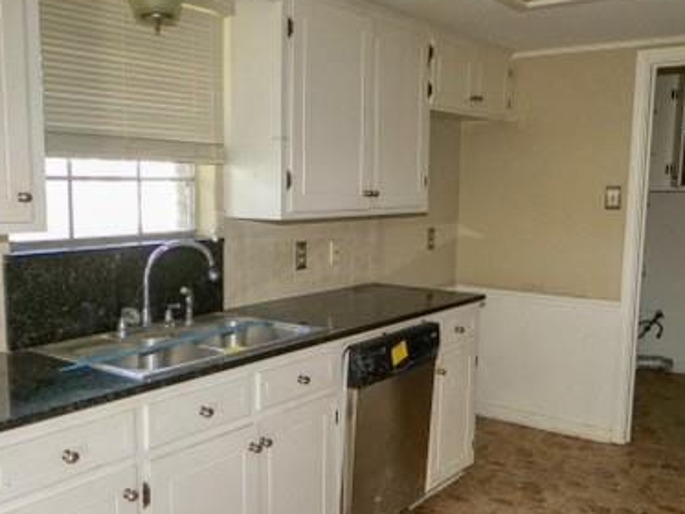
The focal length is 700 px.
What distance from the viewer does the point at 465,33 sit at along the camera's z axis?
3869 millimetres

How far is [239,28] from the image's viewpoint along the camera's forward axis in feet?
9.41

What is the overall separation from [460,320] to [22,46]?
2317mm

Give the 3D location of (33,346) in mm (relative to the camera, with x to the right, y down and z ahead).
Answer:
(-1033, 298, 2276)

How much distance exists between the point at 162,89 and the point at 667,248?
182 inches

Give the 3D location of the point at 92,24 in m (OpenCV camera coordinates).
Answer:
(-0.86, -0.80, 2.39)

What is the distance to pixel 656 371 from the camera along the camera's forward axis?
5837mm

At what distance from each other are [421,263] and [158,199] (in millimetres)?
2014

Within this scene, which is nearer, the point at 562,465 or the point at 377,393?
the point at 377,393

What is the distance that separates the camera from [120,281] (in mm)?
2546

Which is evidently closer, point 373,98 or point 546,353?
point 373,98

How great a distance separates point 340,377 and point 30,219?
1.28m

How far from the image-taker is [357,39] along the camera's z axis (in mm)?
3110

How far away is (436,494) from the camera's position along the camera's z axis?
3.44 m

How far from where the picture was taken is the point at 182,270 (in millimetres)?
2815

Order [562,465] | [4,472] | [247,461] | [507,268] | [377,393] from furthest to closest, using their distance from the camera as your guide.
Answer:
[507,268]
[562,465]
[377,393]
[247,461]
[4,472]

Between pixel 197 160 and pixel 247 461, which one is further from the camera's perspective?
pixel 197 160

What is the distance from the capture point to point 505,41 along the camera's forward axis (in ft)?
13.4

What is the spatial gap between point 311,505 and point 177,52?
1805 millimetres

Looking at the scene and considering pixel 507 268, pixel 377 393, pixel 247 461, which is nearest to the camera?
pixel 247 461

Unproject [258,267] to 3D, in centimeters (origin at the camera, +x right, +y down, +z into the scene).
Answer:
(-39, 5, 318)

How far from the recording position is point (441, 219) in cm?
458

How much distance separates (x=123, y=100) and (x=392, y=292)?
171 cm
